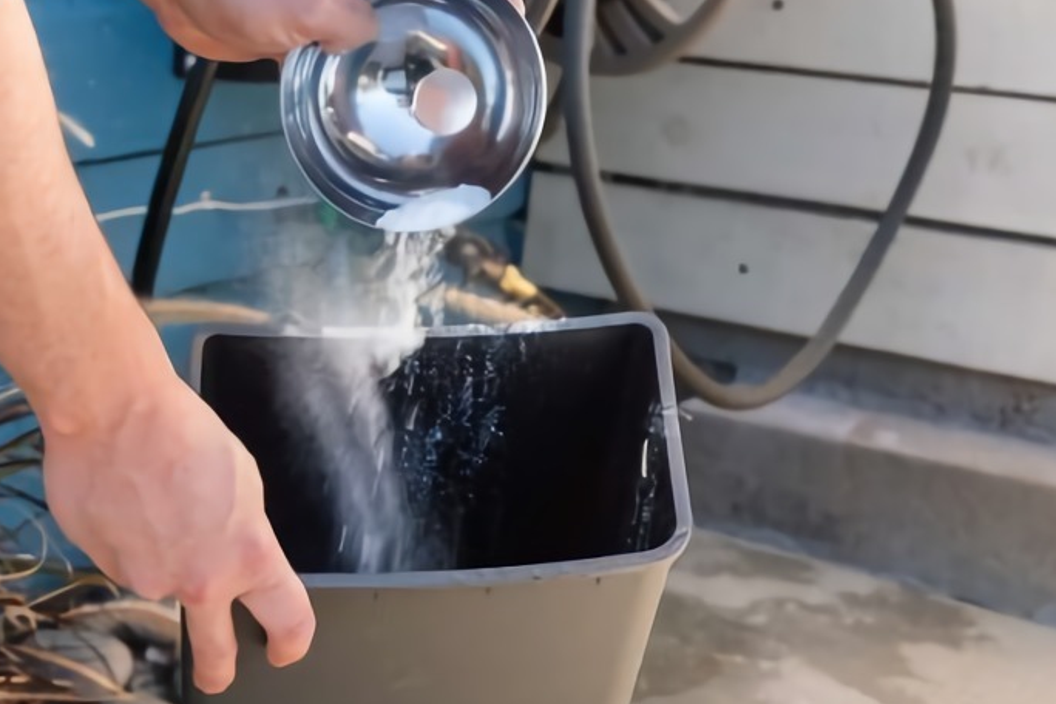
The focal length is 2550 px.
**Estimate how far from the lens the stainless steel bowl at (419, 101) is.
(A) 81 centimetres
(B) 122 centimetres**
(B) 122 centimetres

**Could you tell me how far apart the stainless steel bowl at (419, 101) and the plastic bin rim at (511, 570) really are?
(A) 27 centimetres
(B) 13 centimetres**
(A) 27 centimetres

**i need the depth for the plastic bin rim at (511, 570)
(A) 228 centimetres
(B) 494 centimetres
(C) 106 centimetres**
(C) 106 centimetres

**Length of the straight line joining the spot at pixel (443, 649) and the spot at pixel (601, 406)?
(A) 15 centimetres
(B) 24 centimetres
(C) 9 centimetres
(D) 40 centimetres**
(B) 24 centimetres

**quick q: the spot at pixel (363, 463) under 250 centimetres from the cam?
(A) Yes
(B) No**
(A) Yes

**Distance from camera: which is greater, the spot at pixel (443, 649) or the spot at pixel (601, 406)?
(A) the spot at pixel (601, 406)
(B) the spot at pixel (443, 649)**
(A) the spot at pixel (601, 406)

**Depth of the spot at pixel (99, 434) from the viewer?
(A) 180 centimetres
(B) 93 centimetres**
(B) 93 centimetres

